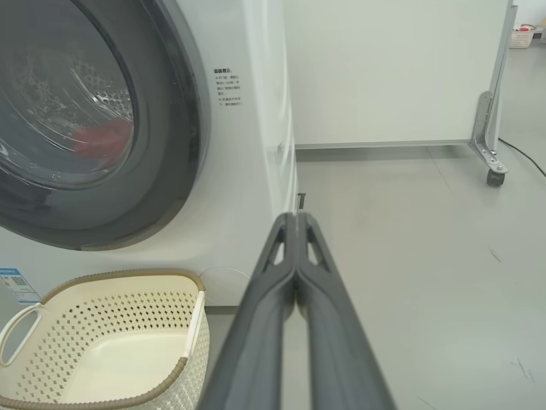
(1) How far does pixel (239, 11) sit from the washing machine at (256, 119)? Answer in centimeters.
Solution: 11.7 centimetres
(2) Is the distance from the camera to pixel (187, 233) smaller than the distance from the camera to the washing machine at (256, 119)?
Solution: no
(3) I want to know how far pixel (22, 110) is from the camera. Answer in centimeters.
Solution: 49.8 centimetres
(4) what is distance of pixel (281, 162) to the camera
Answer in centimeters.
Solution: 54.2 centimetres
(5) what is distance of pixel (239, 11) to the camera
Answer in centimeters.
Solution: 32.7 centimetres
